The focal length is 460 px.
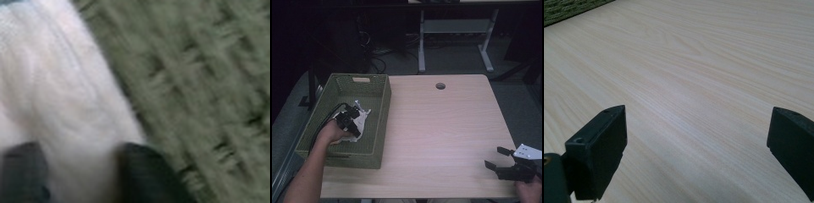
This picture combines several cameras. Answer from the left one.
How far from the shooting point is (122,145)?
0.320 feet

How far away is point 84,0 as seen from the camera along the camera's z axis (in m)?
0.11

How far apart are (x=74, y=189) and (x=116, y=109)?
0.02 meters

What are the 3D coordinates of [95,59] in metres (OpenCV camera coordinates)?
(-0.009, -0.009, 0.097)

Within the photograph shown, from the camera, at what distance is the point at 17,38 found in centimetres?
9.0

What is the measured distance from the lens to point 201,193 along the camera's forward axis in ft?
0.41

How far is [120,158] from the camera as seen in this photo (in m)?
0.10

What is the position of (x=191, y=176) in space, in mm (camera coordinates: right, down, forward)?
(14, 20, 124)

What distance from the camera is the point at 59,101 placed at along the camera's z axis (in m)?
0.09

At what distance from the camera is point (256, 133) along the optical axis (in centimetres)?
12.8

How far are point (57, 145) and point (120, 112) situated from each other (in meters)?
0.01

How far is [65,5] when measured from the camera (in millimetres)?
101

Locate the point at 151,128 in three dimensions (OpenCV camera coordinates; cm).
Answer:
(0.4, 0.7, 11.9)

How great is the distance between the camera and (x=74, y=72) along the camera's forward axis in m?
0.09

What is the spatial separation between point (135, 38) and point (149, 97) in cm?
1.5

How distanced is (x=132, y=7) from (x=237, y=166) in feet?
0.16

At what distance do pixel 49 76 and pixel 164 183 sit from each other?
3.1 cm

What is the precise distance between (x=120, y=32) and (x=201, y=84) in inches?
0.98
